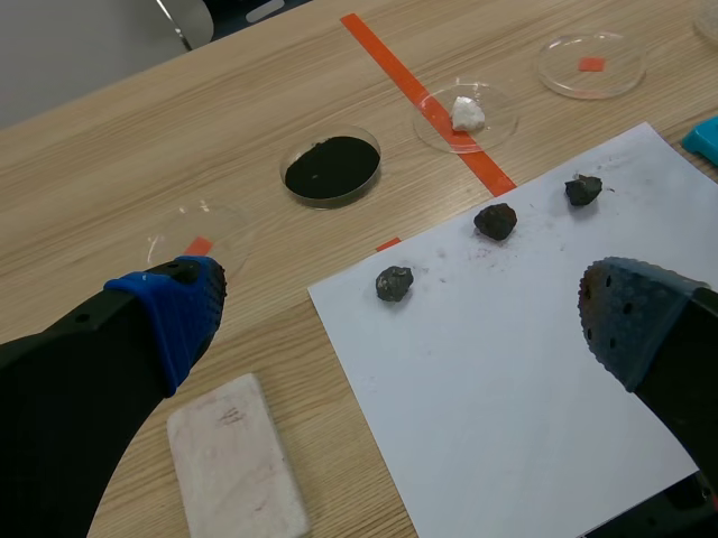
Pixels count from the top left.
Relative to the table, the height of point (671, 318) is 7.7 inches.
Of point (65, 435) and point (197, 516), point (197, 516) is lower.
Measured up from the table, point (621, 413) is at 0.0 inches.
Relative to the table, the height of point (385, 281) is 0.6 inches.
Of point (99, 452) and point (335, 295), point (335, 295) is lower.
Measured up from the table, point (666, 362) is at 7.4 inches.
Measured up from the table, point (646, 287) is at 7.6 inches.
